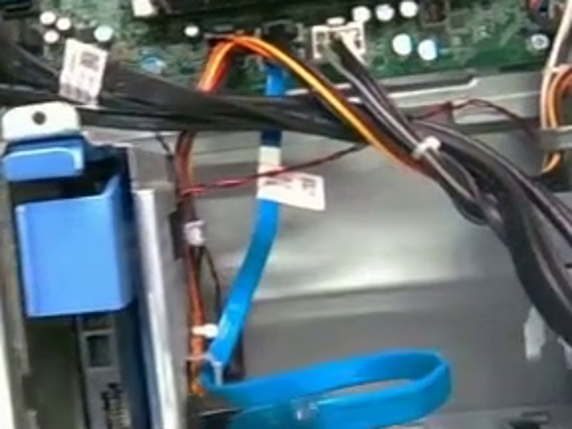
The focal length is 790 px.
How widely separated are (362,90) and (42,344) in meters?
0.14

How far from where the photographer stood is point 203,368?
24.9cm

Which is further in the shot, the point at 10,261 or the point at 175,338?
the point at 175,338

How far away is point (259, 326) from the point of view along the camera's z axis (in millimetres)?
338

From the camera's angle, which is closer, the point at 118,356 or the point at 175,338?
the point at 118,356

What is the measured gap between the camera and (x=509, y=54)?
0.32 m

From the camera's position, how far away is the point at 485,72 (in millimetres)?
322

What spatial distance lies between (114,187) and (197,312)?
87 millimetres

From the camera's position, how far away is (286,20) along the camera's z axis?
29.3 centimetres

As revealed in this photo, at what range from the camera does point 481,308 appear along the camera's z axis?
34.1 centimetres

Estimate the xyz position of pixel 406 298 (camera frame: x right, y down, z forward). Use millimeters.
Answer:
(49, 35, 340)

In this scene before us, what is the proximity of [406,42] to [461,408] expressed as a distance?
0.15m

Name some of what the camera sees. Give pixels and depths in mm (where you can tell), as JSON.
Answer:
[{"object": "disk", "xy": [72, 239], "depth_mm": 174}, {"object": "looping blue data cable", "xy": [346, 392]}]

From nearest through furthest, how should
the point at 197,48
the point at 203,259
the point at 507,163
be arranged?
the point at 507,163
the point at 203,259
the point at 197,48

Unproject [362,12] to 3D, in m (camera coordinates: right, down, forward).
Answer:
(0.028, -0.076, 0.304)

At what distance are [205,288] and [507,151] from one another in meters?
0.14

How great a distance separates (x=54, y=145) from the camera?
0.17m

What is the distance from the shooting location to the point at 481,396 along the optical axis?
343mm
